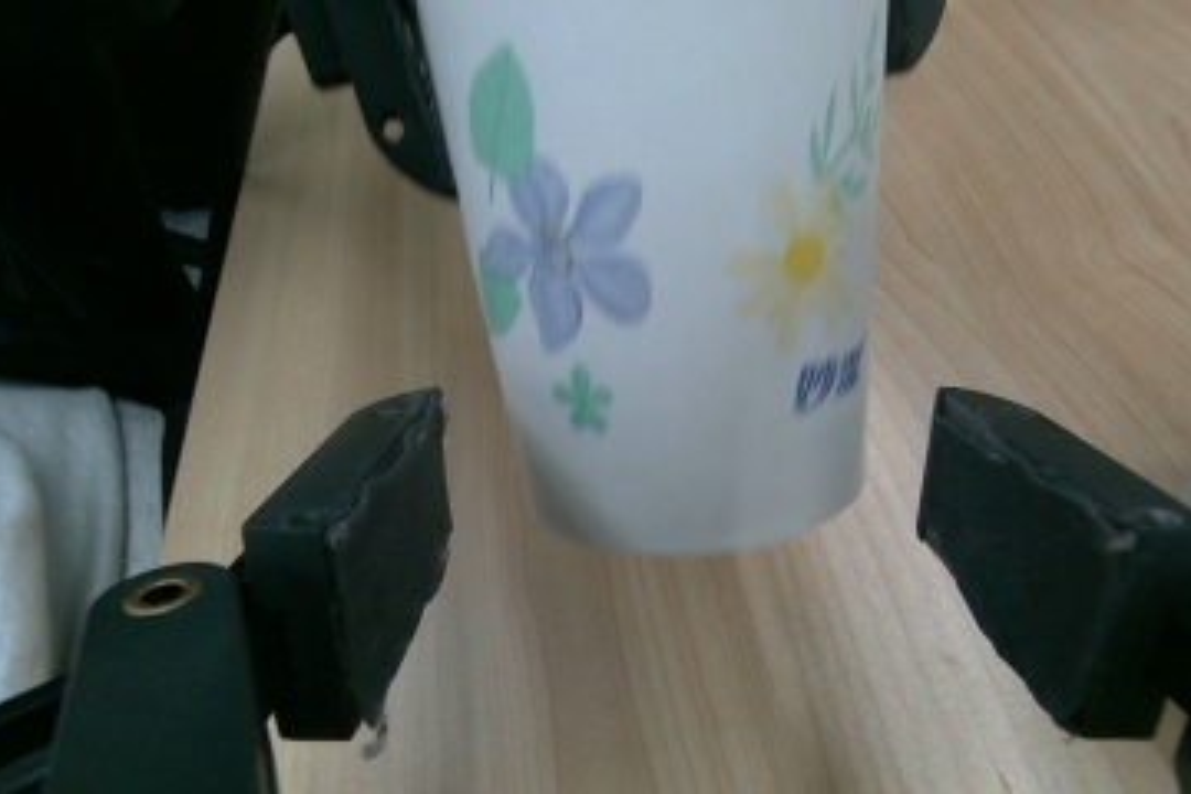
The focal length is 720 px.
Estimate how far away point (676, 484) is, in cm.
8.9
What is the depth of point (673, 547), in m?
0.092
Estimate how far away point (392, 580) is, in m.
0.077
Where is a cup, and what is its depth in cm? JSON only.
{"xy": [660, 124], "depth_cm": 7.4}
